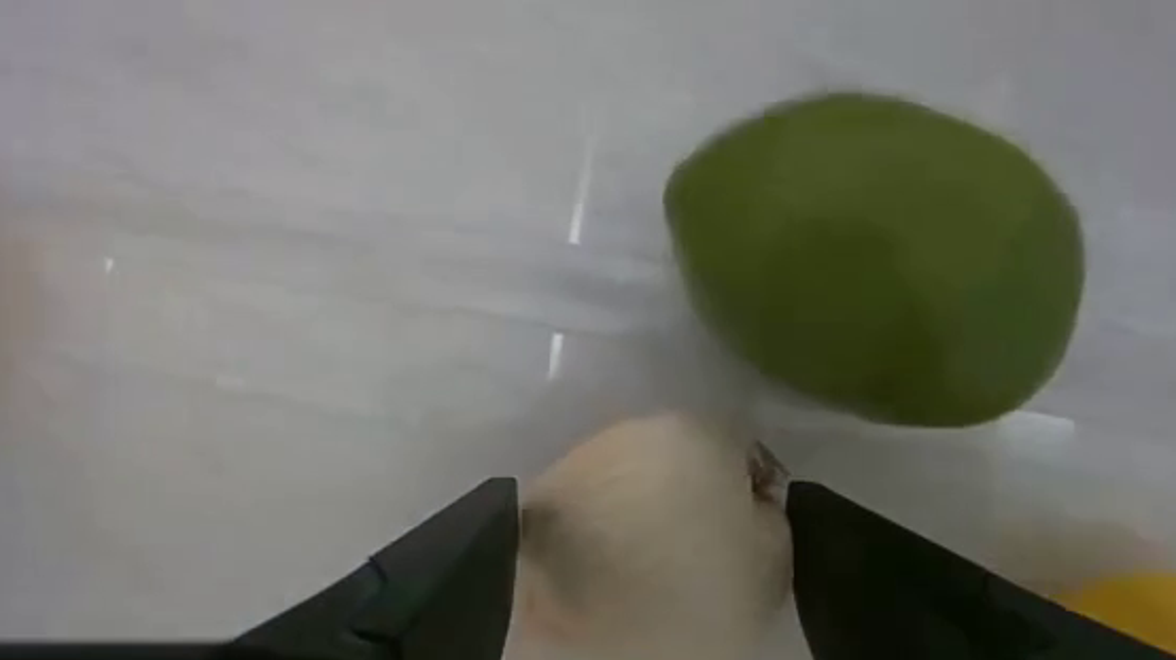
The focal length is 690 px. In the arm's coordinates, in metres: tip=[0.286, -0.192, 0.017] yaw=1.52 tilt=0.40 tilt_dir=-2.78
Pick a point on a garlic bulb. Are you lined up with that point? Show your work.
Garlic bulb: pixel (652, 557)
Going straight down, the gripper lands at: (661, 503)
Offset right in the image ~ -0.002 m
Offset up in the image ~ -0.008 m
Image right, in the arm's axes = (cos(yaw), sin(yaw)) = (cos(1.52), sin(1.52)) = (0.051, 0.999)
Image up, in the arm's axes = (-sin(yaw), cos(yaw)) = (-0.999, 0.051)
Move = offset right * image right + offset up * image up = -0.002 * (0.051, 0.999) + (-0.008) * (-0.999, 0.051) = (0.008, -0.002) m
New position = tip + move = (0.286, -0.192) + (0.008, -0.002) = (0.294, -0.194) m
Distance to move = sqrt(0.008**2 + (-0.002)**2) = 0.008 m
Lined up (within 0.02 m)? 0.008 < 0.02, so yes
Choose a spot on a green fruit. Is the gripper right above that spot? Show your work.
Green fruit: pixel (877, 253)
Going straight down, the gripper lands at: (661, 503)
Offset right in the image ~ 0.029 m
Offset up in the image ~ 0.037 m
Image right, in the arm's axes = (cos(yaw), sin(yaw)) = (cos(1.52), sin(1.52)) = (0.051, 0.999)
Image up, in the arm's axes = (-sin(yaw), cos(yaw)) = (-0.999, 0.051)
Move = offset right * image right + offset up * image up = 0.029 * (0.051, 0.999) + 0.037 * (-0.999, 0.051) = (-0.035, 0.031) m
New position = tip + move = (0.286, -0.192) + (-0.035, 0.031) = (0.251, -0.161) m
Distance to move = sqrt((-0.035)**2 + 0.031**2) = 0.047 m
Lined up (within 0.02 m)? 0.047 >= 0.02, so no
